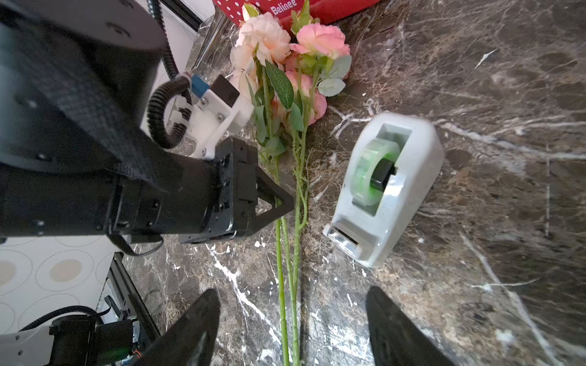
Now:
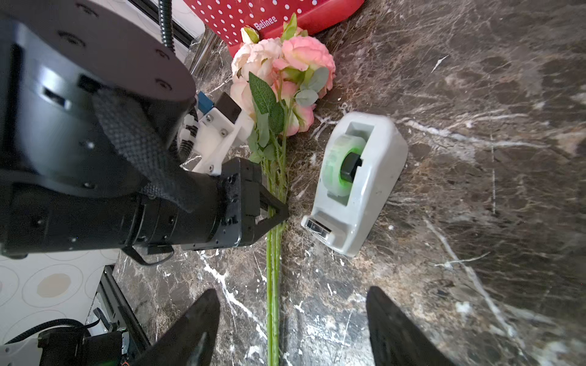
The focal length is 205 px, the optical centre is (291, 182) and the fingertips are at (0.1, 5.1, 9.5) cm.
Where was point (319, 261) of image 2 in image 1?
[338, 269]
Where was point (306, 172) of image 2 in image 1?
[325, 172]
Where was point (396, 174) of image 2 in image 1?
[430, 182]
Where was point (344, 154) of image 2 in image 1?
[377, 160]
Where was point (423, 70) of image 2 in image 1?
[464, 65]
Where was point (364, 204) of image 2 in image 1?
[395, 215]
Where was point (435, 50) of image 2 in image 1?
[480, 43]
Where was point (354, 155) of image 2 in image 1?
[387, 161]
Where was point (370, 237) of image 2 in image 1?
[396, 248]
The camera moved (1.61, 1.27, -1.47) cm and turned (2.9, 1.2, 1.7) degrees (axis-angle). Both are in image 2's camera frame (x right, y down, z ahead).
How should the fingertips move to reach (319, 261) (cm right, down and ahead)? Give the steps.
Match in image 1: (338, 269)
Lens distortion: small
Without the rotation = (338, 269) rotated by (-2.9, -1.2, -1.7) degrees = (337, 280)
Shift in y = 280 - 261 = 19 px
Pixels from centre = 280 - 182 = 98 px
Depth = (focal length · move down - pixels from centre · move ahead) / shift = (205 · 1.27 - 98 · (-1.47)) / 19 = (260.35 - (-144.06)) / 19 = 404.41 / 19 = 21.3 cm
Right of the camera ≈ 2.8 cm
Down from the camera ≈ 7.7 cm
From the fingertips = (right, down, depth) - fingertips = (2.8, 7.7, 21.3) - (0.1, 5.1, 9.5) = (2.7, 2.6, 11.8) cm
Between the fingers? no
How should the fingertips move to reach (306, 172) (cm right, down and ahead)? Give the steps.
Match in image 1: (325, 172)
Lens distortion: small
Without the rotation = (325, 172) rotated by (-2.9, -1.2, -1.7) degrees = (320, 181)
Shift in x = 320 - 306 = 14 px
Pixels from centre = 320 - 291 = 29 px
Depth = (focal length · move right - pixels from centre · move ahead) / shift = (205 · 1.61 - 29 · (-1.47)) / 14 = (330.05 - (-42.63)) / 14 = 372.68 / 14 = 26.6 cm
Right of the camera = (x - centre x) · depth / focal length = (306 - 291) · 26.6 / 205 = 1.9 cm
Down from the camera = (y - centre y) · depth / focal length = (172 - 182) · 26.6 / 205 = -1.3 cm
From the fingertips = (right, down, depth) - fingertips = (1.9, -1.3, 26.6) - (0.1, 5.1, 9.5) = (1.8, -6.4, 17.1) cm
Between the fingers? no
